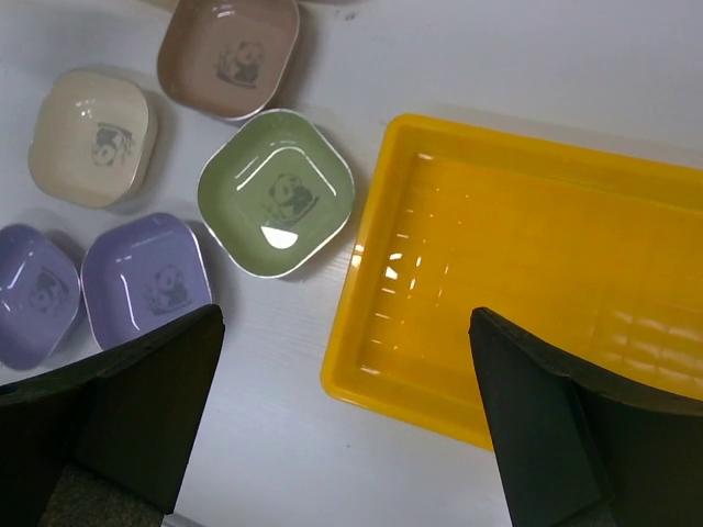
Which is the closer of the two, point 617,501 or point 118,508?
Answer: point 617,501
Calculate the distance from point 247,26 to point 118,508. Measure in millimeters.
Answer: 483 millimeters
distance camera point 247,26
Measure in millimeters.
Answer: 459 millimeters
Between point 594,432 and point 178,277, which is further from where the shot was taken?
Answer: point 178,277
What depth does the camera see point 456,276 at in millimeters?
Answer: 401 millimeters
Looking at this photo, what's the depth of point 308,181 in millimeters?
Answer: 437 millimeters
